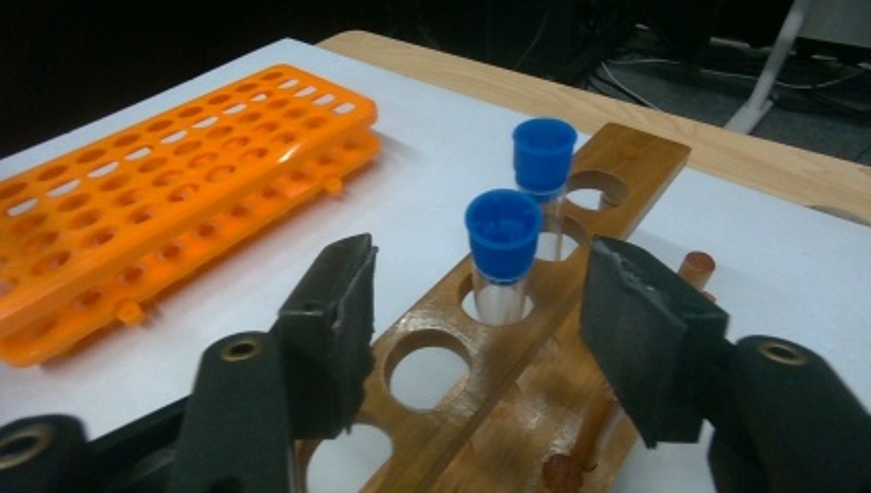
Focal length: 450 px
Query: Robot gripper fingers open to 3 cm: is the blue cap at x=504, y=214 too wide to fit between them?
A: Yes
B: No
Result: B
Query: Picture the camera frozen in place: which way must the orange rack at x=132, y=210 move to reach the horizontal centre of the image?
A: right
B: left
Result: A
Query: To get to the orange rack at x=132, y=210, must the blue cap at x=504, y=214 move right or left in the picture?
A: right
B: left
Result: B
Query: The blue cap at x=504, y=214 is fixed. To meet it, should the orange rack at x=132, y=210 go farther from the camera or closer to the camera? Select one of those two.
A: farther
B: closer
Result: B
